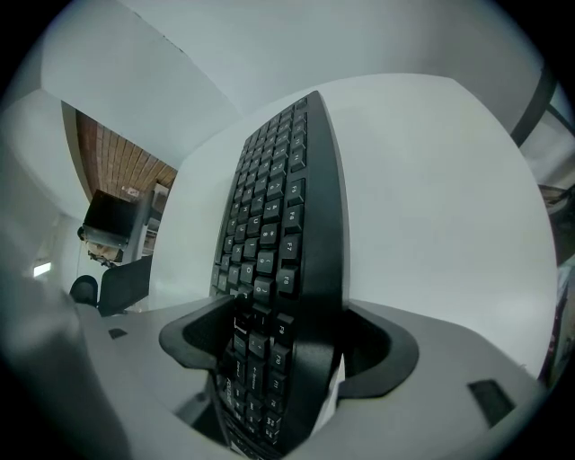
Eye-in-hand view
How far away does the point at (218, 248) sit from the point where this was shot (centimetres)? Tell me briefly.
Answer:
The camera depth at the point at (218, 248) is 14 cm.
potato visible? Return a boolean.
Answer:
False
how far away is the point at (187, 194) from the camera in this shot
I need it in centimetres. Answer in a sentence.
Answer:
Along the camera's viewing axis, the point at (187, 194) is 27 cm out.
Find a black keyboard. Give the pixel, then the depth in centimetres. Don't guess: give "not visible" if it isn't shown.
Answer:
(287, 199), 10 cm
